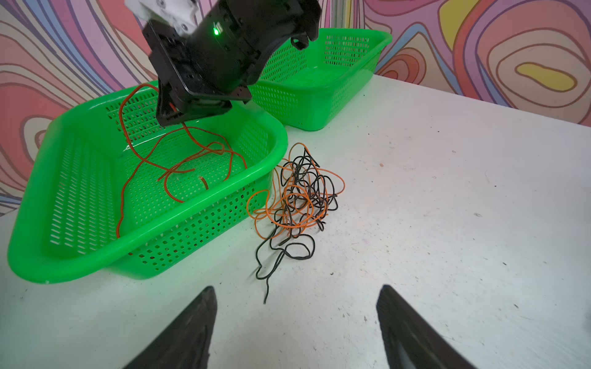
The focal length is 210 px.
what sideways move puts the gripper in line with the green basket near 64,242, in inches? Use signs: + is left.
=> 8.7
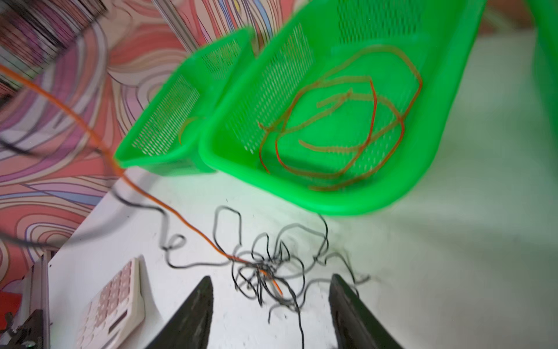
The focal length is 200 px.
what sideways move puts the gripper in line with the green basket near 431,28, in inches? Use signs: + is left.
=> -9.6
